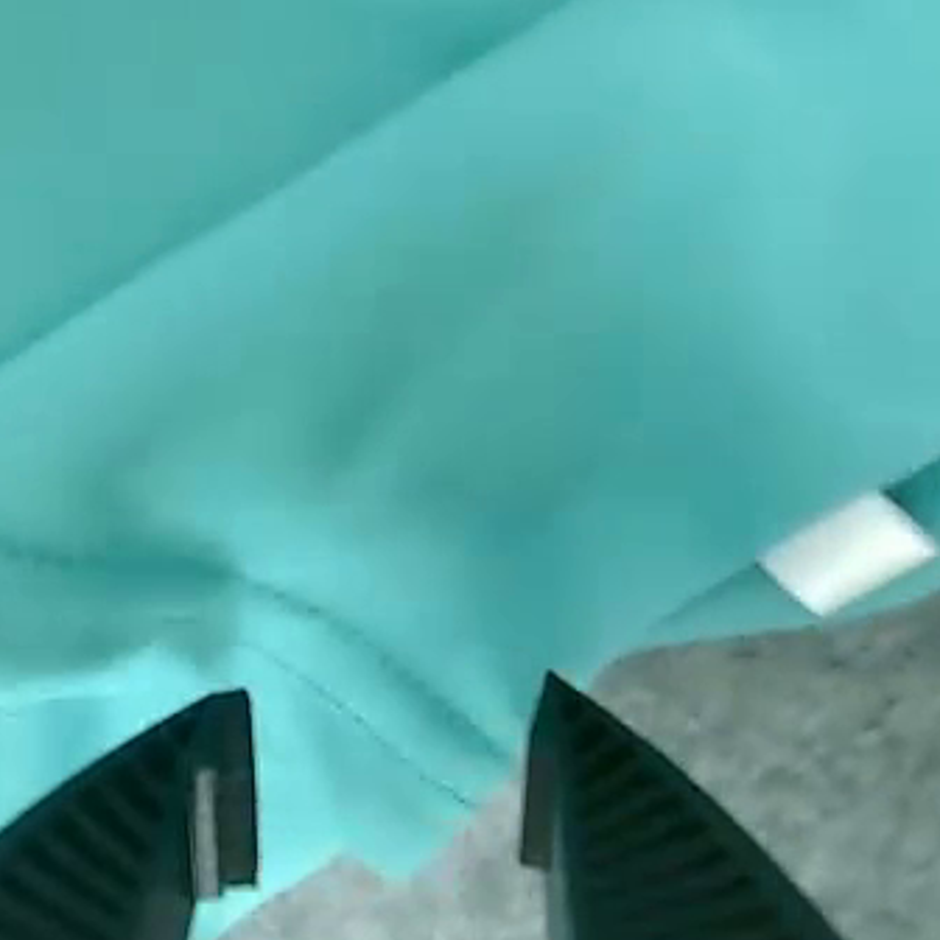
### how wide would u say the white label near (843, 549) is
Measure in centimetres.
roughly 1.4 centimetres

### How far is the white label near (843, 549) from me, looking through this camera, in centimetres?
Its depth is about 13.3 centimetres.

